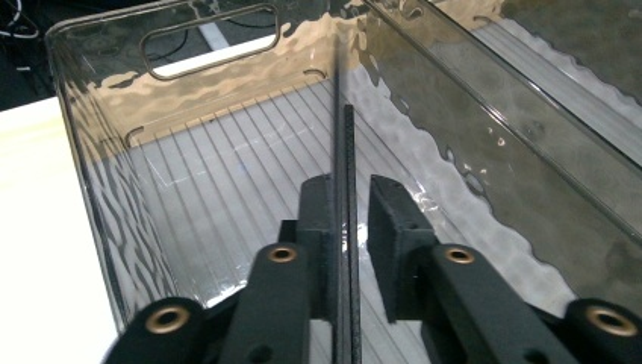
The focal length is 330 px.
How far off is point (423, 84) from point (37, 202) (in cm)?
22.6

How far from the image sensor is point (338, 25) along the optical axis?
0.720 ft

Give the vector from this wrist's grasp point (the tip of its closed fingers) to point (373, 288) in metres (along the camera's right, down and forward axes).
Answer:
(0.017, 0.049, 0.057)

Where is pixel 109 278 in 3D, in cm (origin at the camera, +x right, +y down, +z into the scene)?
(-5.9, 2.7, 9.1)

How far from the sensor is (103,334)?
152mm

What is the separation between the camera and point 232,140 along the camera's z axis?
0.215 metres

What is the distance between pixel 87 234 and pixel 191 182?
6.0 cm

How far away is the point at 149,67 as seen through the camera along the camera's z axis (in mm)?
188

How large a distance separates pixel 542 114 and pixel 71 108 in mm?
200

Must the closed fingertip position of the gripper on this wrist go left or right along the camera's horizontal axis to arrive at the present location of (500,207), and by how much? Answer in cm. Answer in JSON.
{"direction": "right", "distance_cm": 7.5}

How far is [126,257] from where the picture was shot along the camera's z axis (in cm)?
11.0

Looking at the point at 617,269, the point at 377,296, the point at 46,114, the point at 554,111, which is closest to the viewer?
the point at 617,269

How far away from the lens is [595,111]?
250mm

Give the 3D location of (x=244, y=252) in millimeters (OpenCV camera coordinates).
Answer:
(-40, 38, 176)

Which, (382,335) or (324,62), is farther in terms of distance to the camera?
(324,62)

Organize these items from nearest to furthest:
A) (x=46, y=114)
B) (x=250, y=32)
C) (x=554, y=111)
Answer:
(x=554, y=111)
(x=250, y=32)
(x=46, y=114)

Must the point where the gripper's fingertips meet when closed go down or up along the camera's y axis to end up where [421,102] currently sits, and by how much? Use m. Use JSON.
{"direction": "up", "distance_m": 0.049}

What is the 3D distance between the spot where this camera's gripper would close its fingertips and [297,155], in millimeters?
104

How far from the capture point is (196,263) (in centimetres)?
17.2

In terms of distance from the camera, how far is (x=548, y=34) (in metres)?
0.278

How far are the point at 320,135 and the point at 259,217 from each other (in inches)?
2.77

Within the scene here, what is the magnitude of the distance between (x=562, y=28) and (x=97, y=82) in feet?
1.120

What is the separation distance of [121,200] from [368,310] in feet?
0.406

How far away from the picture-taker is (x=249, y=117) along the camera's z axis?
0.739 ft

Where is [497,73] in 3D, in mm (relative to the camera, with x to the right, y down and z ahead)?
(88, -53, 161)

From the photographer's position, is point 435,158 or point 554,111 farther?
point 435,158

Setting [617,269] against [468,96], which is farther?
[468,96]
